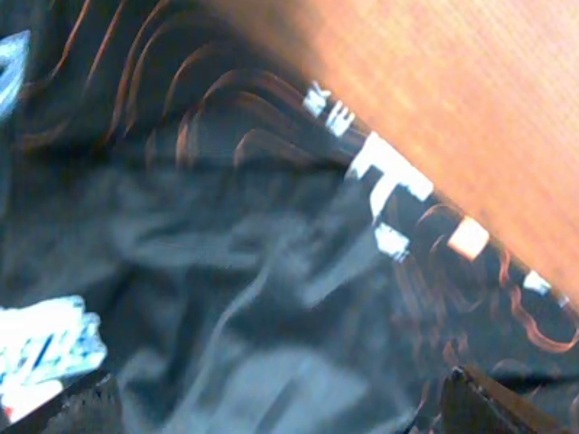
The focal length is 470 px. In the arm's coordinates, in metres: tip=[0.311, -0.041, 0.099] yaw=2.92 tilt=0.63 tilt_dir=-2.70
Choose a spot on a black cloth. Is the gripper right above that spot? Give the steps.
Black cloth: at (157, 198)
Going straight down, the gripper lands at: (141, 287)
Offset right in the image ≈ 0.006 m
Offset up in the image ≈ 0.036 m
Image right, in the arm's axes = (cos(yaw), sin(yaw)) = (cos(2.92), sin(2.92)) = (-0.976, 0.220)
Image up, in the arm's axes = (-sin(yaw), cos(yaw)) = (-0.220, -0.976)
Move = offset right × image right + offset up × image up = 0.006 × (-0.976, 0.220) + 0.036 × (-0.220, -0.976) = (-0.014, -0.034) m
New position = tip + move = (0.311, -0.041) + (-0.014, -0.034) = (0.297, -0.075) m
Distance to move = √((-0.014)² + (-0.034)²) = 0.037 m
Lined up (within 0.02 m)? 0.037 ≥ 0.02, so no
